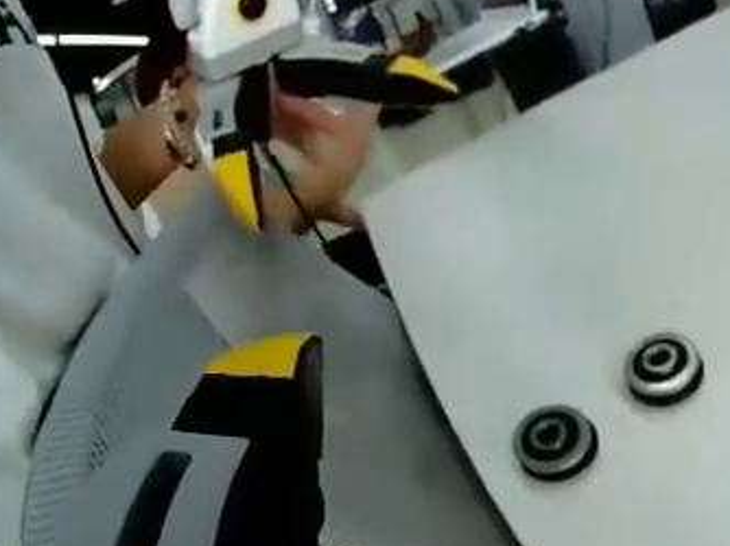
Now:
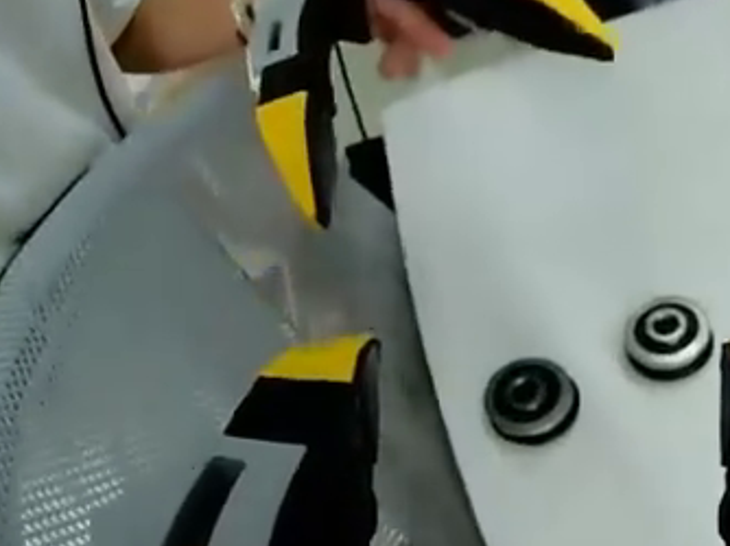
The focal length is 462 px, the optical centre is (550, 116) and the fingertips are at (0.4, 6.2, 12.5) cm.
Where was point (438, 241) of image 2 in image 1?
[437, 316]
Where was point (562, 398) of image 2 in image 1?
[582, 435]
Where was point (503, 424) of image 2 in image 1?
[534, 465]
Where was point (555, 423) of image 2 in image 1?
[579, 458]
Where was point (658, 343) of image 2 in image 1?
[655, 374]
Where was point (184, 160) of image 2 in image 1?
[189, 269]
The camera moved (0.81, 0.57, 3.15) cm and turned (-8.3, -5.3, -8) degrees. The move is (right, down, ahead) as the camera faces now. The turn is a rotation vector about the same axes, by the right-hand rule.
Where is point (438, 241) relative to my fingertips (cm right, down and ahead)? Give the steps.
In image 1: (437, 316)
Lens distortion: too large to triangulate
Estimated depth ~ 32.4 cm
Right of the camera ~ -8.2 cm
Down from the camera ~ 9.2 cm
Offset = (right, down, depth) - fingertips = (-8.2, 9.2, 32.4) - (0.4, 6.2, 12.5) = (-8.6, 3.0, 19.9) cm
Is that point where the fingertips would close? no
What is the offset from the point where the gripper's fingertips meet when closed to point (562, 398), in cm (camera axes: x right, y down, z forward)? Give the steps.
In image 1: (582, 435)
Lens distortion: too large to triangulate
Estimated depth ~ 17.5 cm
Right of the camera ~ 0.6 cm
Down from the camera ~ 12.4 cm
Offset = (right, down, depth) - fingertips = (0.6, 12.4, 17.5) - (0.4, 6.2, 12.5) = (0.2, 6.2, 5.0) cm
Is that point where the fingertips would close? no
